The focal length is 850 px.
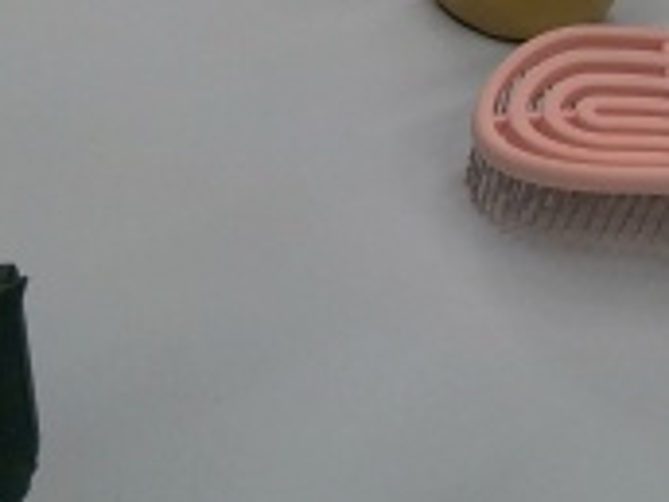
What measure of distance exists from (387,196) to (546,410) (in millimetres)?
87

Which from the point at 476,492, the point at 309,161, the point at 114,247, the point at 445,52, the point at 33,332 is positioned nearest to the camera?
the point at 476,492

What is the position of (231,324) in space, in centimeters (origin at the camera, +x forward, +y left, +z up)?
(21.3, 2.6, -1.9)

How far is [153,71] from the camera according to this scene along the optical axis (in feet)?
1.00

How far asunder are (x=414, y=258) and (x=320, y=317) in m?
0.04

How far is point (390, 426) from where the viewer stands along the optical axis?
192 mm

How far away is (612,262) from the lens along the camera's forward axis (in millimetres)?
243

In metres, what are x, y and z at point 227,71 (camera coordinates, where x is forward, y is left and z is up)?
(0.309, 0.039, 0.065)

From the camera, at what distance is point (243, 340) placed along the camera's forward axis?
0.21 metres

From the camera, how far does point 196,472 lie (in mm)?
180

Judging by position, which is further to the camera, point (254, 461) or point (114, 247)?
point (114, 247)

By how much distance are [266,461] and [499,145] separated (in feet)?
0.36

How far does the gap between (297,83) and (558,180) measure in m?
0.12

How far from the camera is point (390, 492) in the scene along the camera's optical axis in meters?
0.18

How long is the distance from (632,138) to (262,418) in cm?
12.9

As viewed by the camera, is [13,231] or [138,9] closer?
[13,231]

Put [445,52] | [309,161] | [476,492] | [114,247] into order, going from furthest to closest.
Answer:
[445,52] > [309,161] > [114,247] > [476,492]

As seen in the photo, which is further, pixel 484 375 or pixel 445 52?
pixel 445 52

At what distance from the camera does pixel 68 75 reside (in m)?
0.30

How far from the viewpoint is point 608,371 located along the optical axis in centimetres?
21.0

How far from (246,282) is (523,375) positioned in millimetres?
75

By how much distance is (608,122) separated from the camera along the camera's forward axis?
0.24 meters

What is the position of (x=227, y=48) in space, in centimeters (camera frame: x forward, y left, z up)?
(32.2, 4.0, 7.7)
